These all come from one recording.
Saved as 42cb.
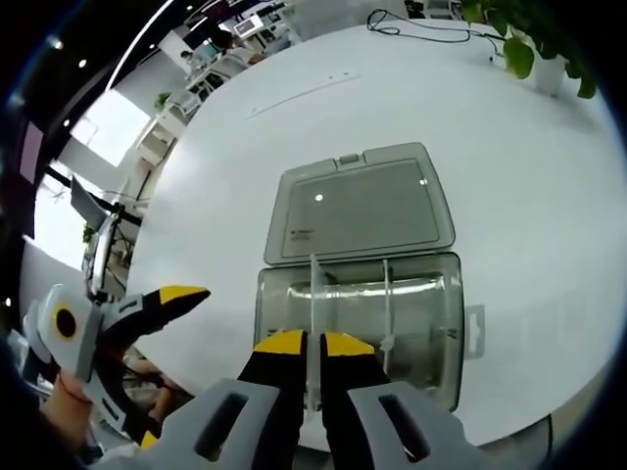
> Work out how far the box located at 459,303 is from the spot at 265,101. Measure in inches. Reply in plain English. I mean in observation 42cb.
A string stretched from the box located at 459,303 to the spot at 265,101 would measure 21.0 in.
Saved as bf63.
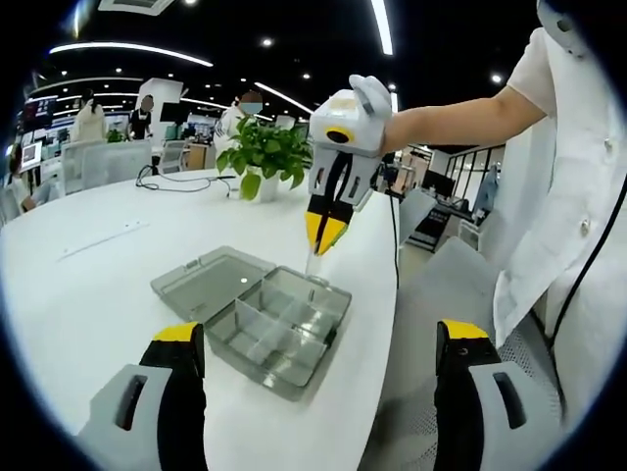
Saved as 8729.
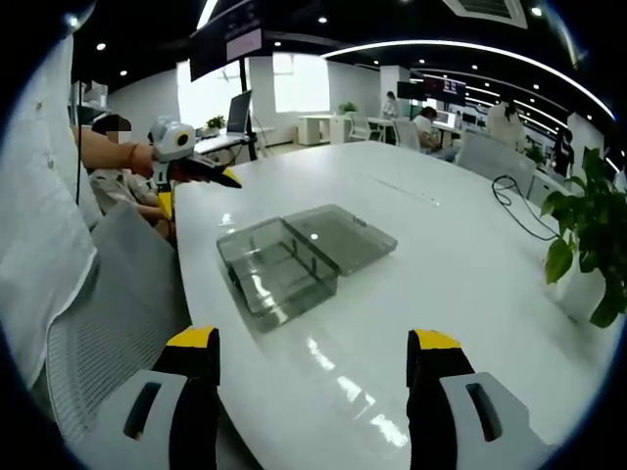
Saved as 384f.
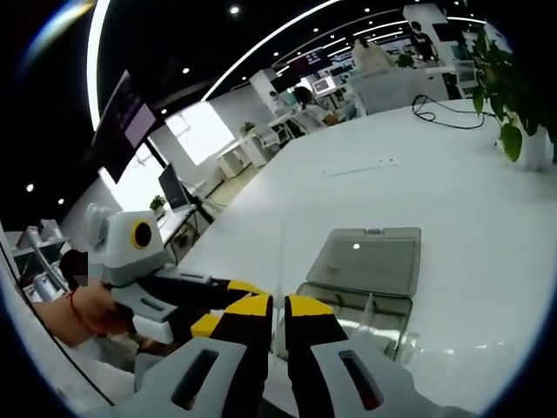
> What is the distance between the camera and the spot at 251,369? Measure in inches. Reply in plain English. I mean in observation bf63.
The range from the camera to the spot at 251,369 is 6.0 in.
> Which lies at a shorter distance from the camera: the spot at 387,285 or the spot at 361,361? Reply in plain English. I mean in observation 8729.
Comparing the spot at 387,285 and the spot at 361,361, the smaller distance from the camera belongs to the spot at 361,361.
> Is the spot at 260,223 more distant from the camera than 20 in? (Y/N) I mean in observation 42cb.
N
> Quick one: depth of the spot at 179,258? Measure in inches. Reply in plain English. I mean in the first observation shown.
The spot at 179,258 is at a depth of 12.8 in.
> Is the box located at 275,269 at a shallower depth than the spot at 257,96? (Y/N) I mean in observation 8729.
Y
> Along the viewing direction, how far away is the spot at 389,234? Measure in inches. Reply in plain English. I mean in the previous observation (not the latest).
The distance between the camera and the spot at 389,234 comes out to 14.6 in.
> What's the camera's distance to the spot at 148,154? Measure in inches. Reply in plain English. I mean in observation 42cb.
Looking through the camera, the spot at 148,154 is about 124.1 in away.
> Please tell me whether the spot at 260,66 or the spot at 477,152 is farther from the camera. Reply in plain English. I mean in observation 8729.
Seen from the camera, of the spot at 260,66 and the spot at 477,152 the further one is the spot at 260,66.
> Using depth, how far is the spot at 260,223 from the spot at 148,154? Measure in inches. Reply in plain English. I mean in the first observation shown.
As the crow flies, the spot at 260,223 to the spot at 148,154 is 194.2 in.
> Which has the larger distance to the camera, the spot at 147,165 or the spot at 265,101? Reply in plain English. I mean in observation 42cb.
Of the pair the spot at 147,165 and the spot at 265,101, the one farther out is the spot at 147,165.
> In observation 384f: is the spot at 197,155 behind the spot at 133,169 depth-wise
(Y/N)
Y
